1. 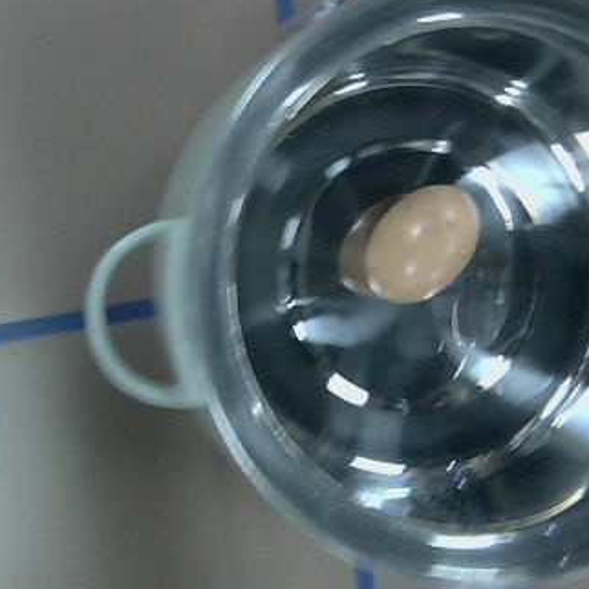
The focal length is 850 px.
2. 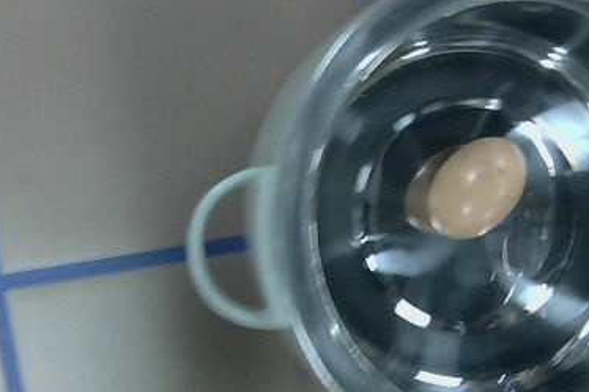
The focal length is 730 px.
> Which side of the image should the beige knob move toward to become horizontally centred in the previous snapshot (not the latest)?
left
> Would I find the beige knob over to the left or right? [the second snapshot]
right
